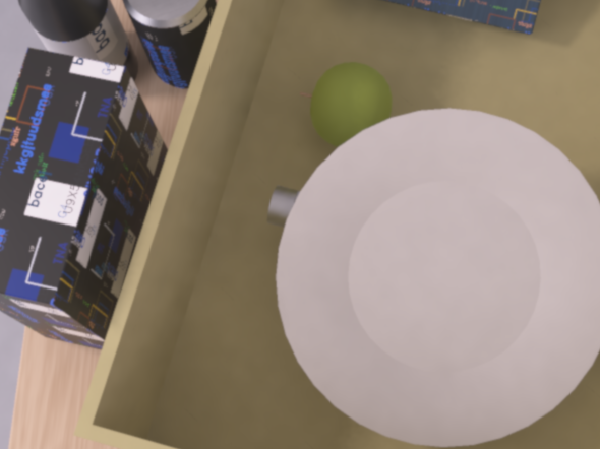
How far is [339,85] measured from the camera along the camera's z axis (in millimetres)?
794

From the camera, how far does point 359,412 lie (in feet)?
2.41

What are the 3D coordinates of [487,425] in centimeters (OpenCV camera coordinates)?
(13.1, 14.0, 73.3)

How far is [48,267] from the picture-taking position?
62.8 cm

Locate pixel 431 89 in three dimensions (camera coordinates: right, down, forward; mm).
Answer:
(108, -111, 861)

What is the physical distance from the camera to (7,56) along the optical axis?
1.77 metres

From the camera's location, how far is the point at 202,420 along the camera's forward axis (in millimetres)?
798

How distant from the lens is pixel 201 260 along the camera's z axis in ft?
2.72

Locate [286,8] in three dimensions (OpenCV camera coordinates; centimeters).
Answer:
(-1.2, -18.3, 88.7)

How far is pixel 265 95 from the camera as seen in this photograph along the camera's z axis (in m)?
0.87

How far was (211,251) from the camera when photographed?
2.734ft

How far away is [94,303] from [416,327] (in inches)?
8.78

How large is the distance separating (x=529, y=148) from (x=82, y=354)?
37.3cm

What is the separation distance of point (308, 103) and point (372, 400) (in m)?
0.26

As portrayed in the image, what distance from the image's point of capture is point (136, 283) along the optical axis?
2.155 ft
